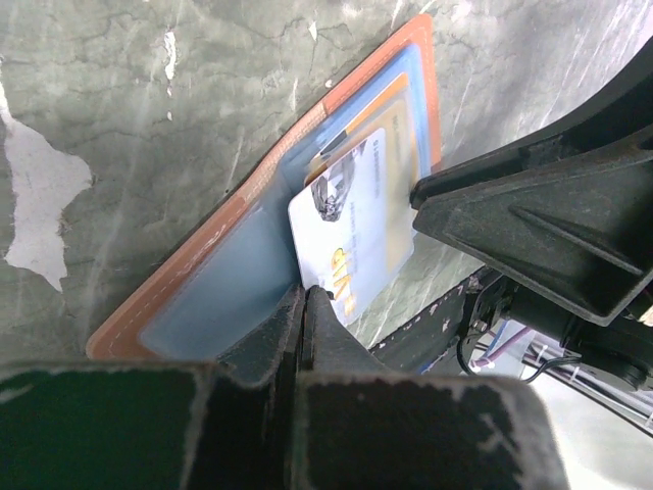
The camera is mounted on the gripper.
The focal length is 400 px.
the point at x=351, y=180 depth value: 14.9 cm
the point at x=341, y=198 vs the point at x=255, y=396 depth delta: 10.5 cm
the point at x=65, y=175 camera depth: 9.0 cm
the point at x=533, y=23 depth from viewpoint: 23.5 cm
closer: the point at x=356, y=368 or the point at x=443, y=22: the point at x=356, y=368
